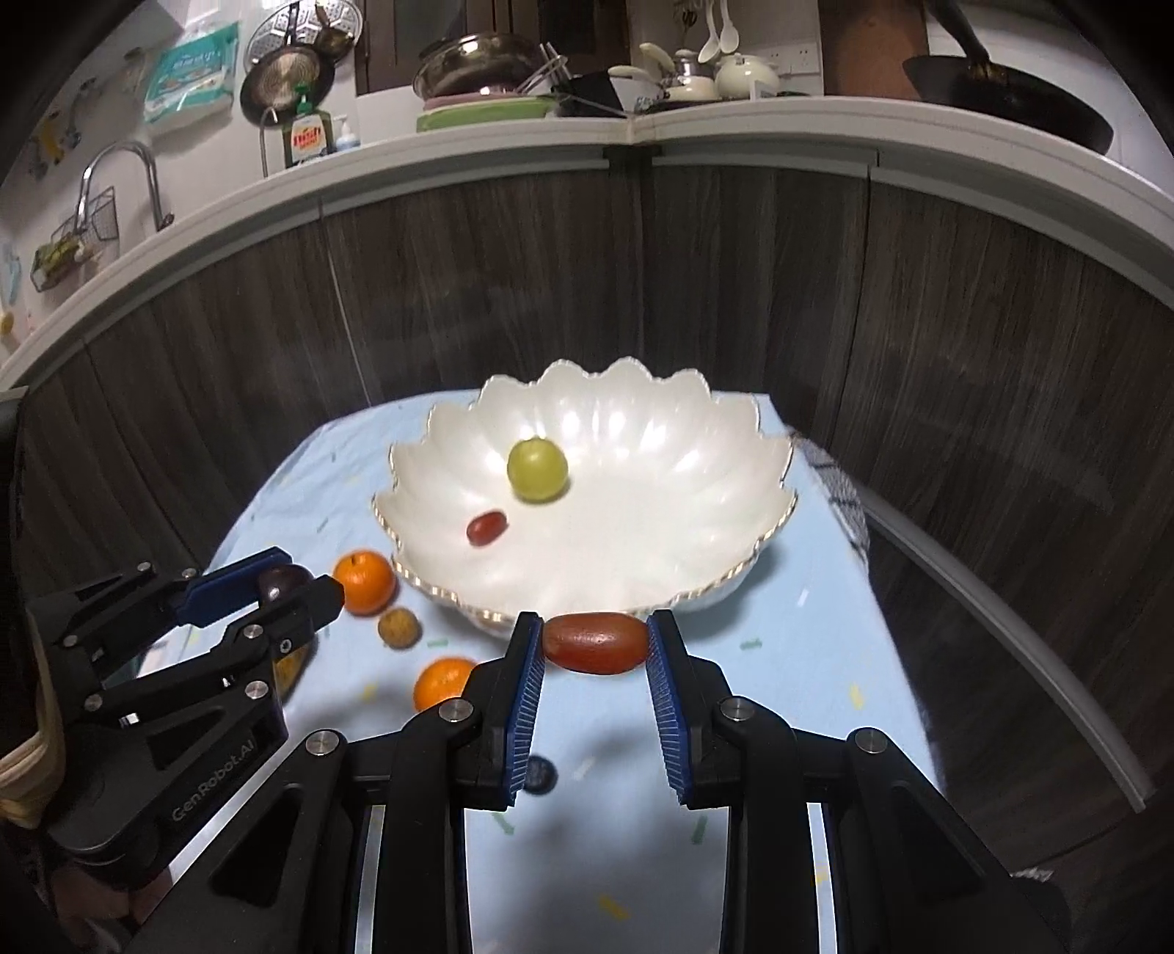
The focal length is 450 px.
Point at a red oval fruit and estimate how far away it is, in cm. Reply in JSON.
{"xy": [601, 643], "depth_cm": 11.1}
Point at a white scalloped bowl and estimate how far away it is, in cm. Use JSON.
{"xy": [674, 498], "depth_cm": 34.7}
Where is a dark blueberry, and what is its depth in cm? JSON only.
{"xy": [540, 770], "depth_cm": 19.2}
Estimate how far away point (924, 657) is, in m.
0.39
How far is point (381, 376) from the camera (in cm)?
55.0
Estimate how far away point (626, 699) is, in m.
0.23
